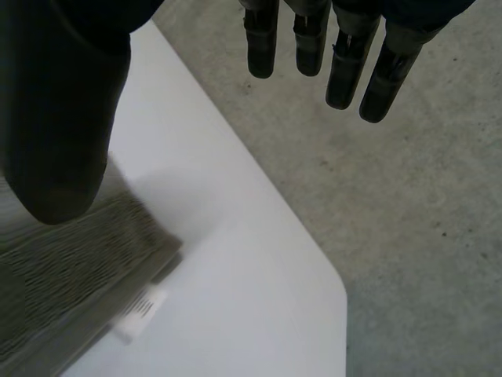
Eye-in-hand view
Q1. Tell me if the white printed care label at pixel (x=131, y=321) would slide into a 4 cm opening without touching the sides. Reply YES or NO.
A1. YES

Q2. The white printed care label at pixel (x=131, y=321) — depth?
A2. approx. 22.3 cm

